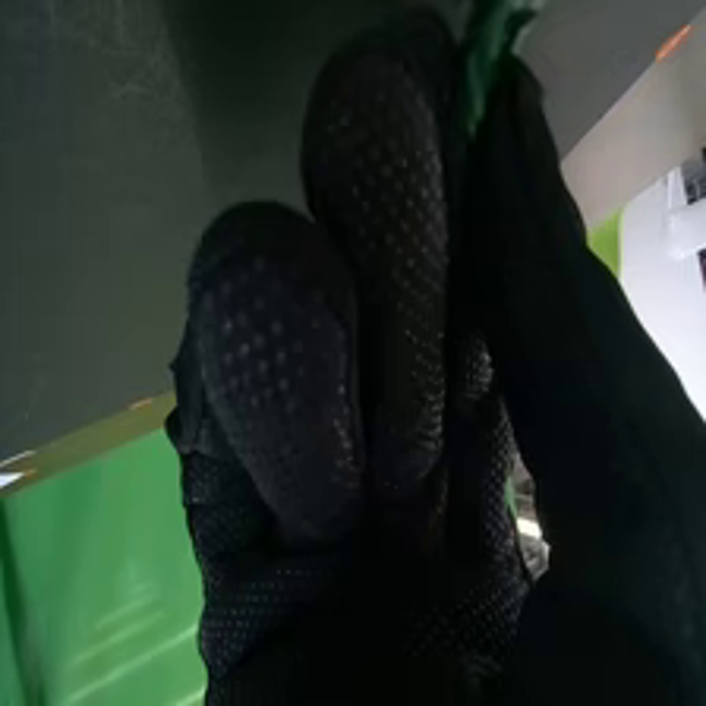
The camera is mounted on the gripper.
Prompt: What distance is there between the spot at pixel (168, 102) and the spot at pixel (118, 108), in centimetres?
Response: 1.3 cm

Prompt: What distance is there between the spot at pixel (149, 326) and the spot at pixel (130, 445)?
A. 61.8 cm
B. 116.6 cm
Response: B. 116.6 cm

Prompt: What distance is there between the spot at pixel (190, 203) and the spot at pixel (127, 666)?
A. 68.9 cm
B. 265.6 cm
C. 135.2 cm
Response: C. 135.2 cm

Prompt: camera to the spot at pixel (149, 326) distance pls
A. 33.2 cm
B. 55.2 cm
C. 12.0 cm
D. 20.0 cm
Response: D. 20.0 cm

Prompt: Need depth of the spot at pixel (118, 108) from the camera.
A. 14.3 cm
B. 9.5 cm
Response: B. 9.5 cm

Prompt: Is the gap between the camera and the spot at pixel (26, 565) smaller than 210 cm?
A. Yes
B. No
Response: A. Yes

